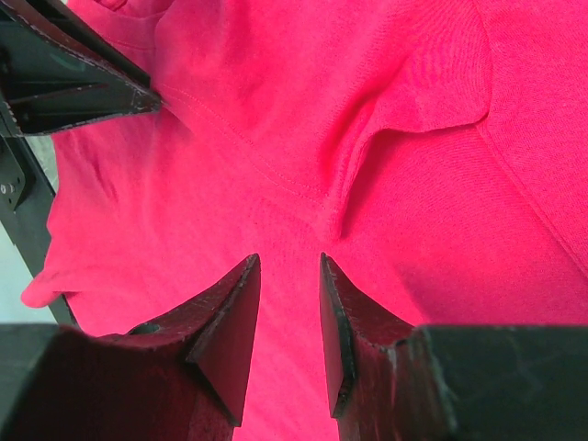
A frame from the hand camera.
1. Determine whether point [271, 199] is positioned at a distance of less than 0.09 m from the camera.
No
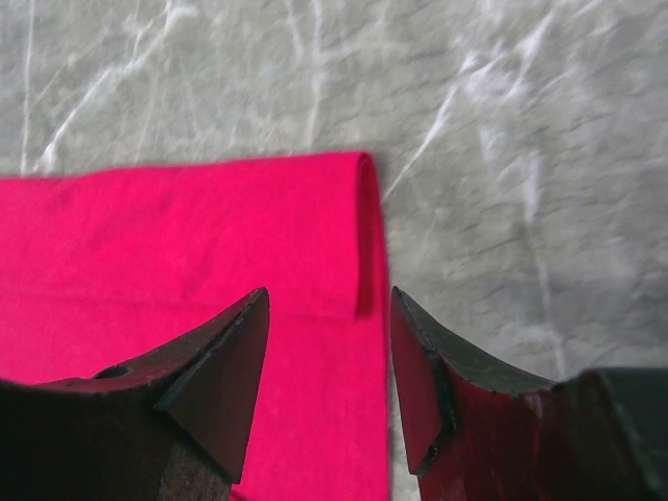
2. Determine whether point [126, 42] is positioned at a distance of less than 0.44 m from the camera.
Yes
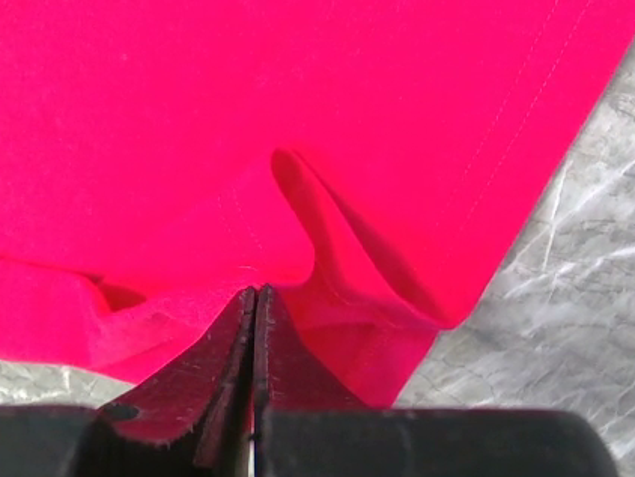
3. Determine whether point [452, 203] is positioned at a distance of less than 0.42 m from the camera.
Yes
